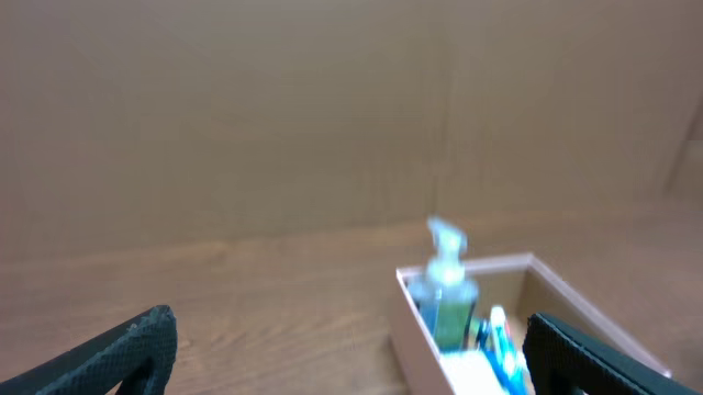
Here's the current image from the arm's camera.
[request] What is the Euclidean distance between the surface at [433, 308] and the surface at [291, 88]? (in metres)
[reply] 0.417 metres
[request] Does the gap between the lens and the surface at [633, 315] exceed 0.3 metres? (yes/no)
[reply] yes
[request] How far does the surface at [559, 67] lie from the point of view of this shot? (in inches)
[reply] 28.0 inches
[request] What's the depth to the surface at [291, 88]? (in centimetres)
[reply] 60.0 centimetres
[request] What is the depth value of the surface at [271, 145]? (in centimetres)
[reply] 63.2 centimetres
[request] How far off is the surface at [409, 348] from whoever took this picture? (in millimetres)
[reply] 391 millimetres
